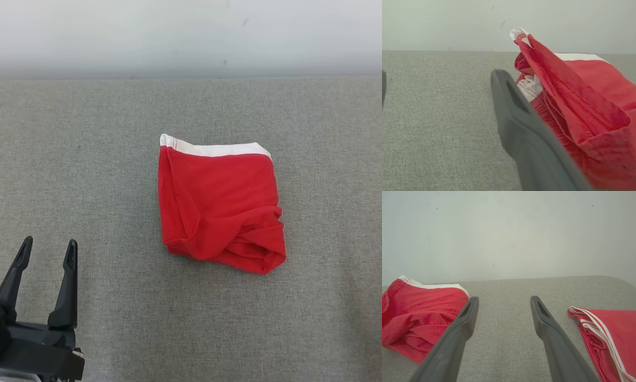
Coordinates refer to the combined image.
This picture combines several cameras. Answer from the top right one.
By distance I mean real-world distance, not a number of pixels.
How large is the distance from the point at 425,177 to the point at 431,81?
13.4 centimetres

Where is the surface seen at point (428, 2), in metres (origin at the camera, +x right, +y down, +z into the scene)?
(-0.155, -0.181, 0.489)

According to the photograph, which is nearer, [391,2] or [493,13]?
[391,2]

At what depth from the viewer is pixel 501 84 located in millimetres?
98

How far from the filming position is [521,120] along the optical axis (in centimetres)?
8.4

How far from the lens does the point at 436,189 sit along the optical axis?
0.20 meters

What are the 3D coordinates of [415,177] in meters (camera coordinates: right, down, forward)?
(-0.071, 0.064, 0.204)

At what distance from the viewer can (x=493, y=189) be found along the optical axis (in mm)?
218

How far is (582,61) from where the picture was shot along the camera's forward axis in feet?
1.00

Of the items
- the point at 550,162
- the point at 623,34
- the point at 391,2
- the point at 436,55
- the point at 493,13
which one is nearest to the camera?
the point at 550,162

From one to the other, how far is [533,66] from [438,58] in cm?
18.2

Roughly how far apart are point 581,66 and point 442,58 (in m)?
0.18

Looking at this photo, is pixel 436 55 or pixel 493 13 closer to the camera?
pixel 436 55

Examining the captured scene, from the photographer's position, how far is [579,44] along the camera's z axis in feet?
2.26

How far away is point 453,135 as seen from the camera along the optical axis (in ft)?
0.81

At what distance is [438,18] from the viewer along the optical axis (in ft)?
1.69

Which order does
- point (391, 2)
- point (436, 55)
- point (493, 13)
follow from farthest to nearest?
point (493, 13)
point (391, 2)
point (436, 55)

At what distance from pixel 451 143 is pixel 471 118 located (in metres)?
0.04

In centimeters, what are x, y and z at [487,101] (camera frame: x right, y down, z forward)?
(-2.4, 0.7, 30.2)

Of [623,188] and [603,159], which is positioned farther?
[623,188]

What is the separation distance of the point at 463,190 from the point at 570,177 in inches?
6.11

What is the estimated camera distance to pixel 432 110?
10.49 inches

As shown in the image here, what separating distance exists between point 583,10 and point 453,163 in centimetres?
52.7
